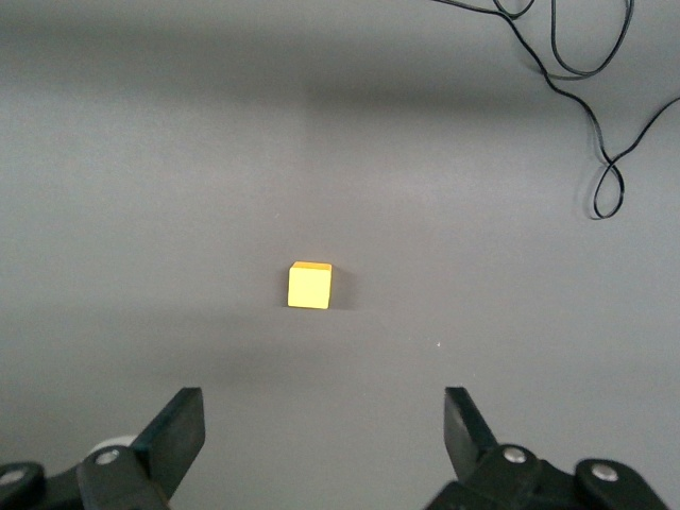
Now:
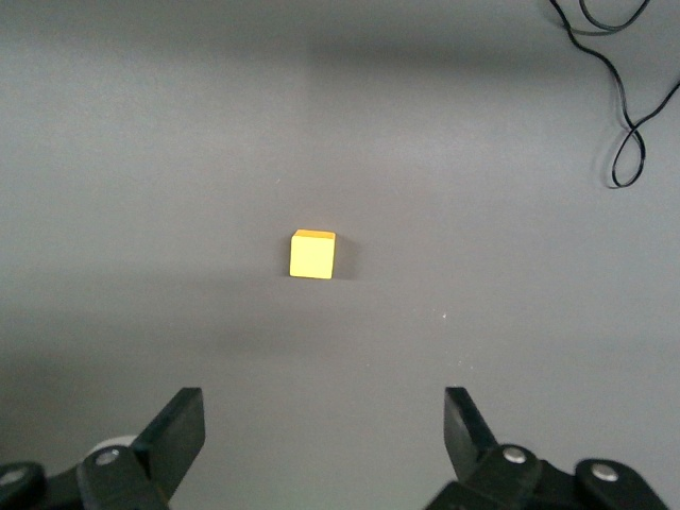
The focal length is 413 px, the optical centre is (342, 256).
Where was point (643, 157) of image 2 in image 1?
[622, 190]
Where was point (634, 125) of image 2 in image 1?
[612, 161]
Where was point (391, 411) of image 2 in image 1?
[389, 440]
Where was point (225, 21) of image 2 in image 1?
[229, 70]
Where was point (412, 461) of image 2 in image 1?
[411, 492]
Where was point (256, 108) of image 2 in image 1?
[257, 148]
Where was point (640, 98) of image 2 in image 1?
[615, 135]
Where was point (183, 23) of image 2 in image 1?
[189, 72]
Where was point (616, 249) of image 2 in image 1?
[602, 277]
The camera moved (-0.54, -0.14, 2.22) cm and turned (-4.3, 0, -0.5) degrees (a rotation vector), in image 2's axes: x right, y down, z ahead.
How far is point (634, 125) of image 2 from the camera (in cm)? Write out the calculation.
In image 1: (612, 161)
Lens distortion: small
With the camera's turn undone = (612, 161) rotated by (4.3, 0, 0.5) degrees = (618, 130)
Shift in x = 618 - 634 = -16 px
Pixels from centre = 618 - 342 = 276 px
Depth = (focal length * move right - pixels from centre * move ahead) / shift = (413 * (-0.54) - 276 * 2.22) / (-16) = (-223.02 - 612.72) / (-16) = -835.74 / (-16) = 52.2 cm
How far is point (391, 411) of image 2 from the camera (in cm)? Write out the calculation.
In image 1: (389, 440)
Lens distortion: small
With the camera's turn undone = (389, 440) rotated by (4.3, 0, 0.5) degrees = (386, 404)
Shift in y = 404 - 411 = -7 px, too small to triangulate
Depth ≈ 59.6 cm
